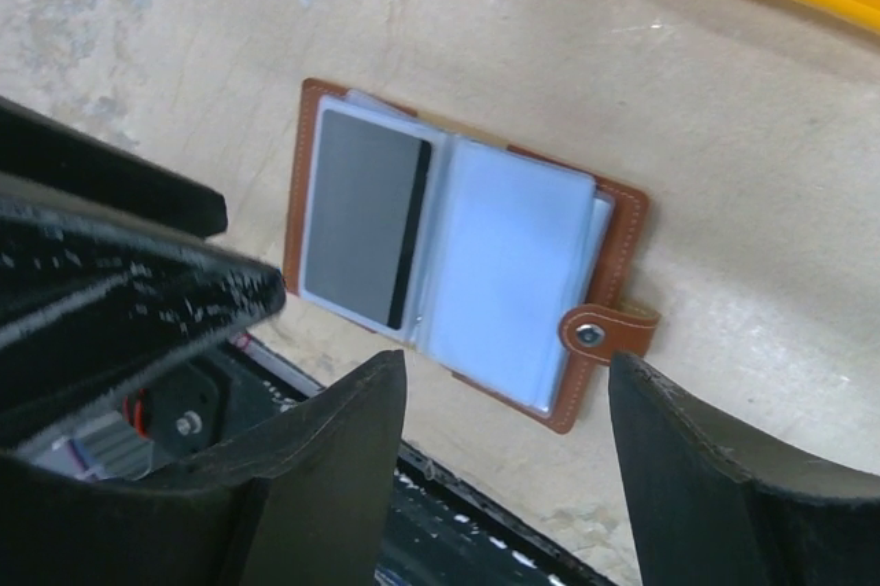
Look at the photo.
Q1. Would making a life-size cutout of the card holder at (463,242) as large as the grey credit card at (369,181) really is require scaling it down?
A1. Yes

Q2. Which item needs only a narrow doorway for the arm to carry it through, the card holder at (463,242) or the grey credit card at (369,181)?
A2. The grey credit card

